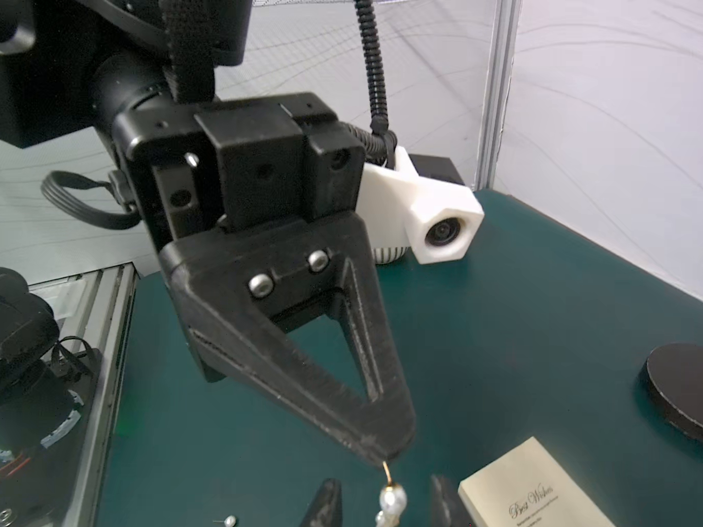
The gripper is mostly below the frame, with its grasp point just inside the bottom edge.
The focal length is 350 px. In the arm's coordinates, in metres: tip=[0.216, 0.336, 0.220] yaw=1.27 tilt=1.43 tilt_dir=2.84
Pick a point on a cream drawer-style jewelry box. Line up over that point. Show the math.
Cream drawer-style jewelry box: pixel (537, 519)
Where the gripper would land: below the picture
Error right in the picture: about 0.118 m
Error up in the picture: about 0.078 m
Picture right, in the arm's axes = (cos(yaw), sin(yaw)) = (cos(1.27), sin(1.27)) = (0.296, 0.955)
Picture up, in the arm's axes = (-sin(yaw), cos(yaw)) = (-0.955, 0.296)
Move = error right * picture right + error up * picture up = 0.118 * (0.296, 0.955) + 0.078 * (-0.955, 0.296) = (-0.040, 0.136) m
New position = tip + move = (0.216, 0.336) + (-0.040, 0.136) = (0.176, 0.472) m
Distance to move = sqrt((-0.040)^2 + 0.136^2) = 0.142 m
Lined up already (within 0.02 m)? 0.142 >= 0.02, so no
